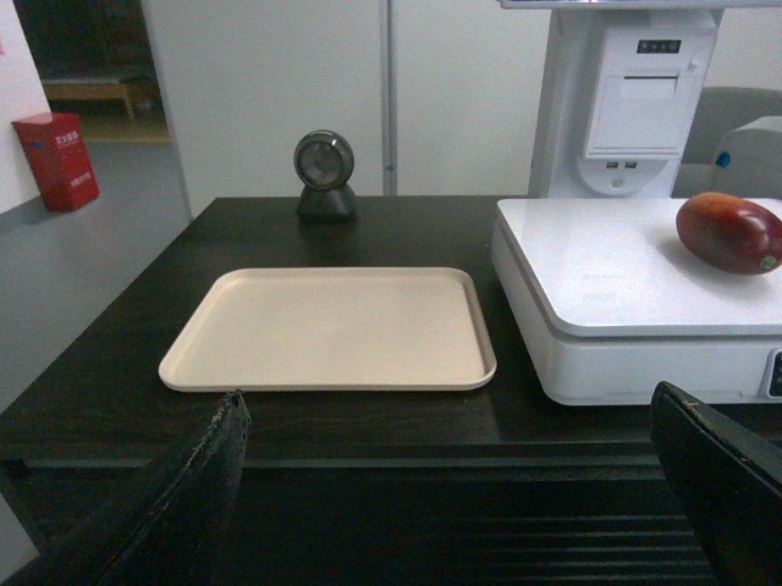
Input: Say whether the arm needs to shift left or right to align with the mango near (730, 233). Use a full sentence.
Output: Relative to the end effector, the mango near (730, 233) falls on the right.
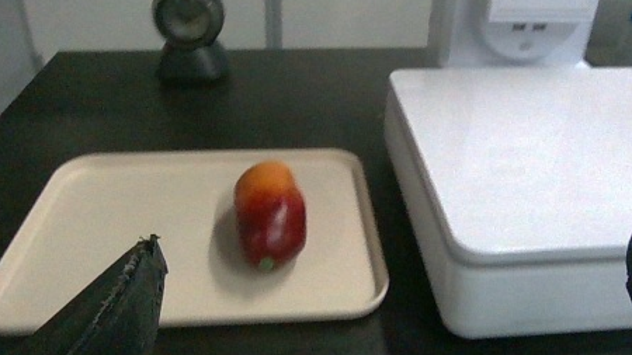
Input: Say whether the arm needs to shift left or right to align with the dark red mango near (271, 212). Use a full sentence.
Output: Relative to the end effector, the dark red mango near (271, 212) falls on the left.
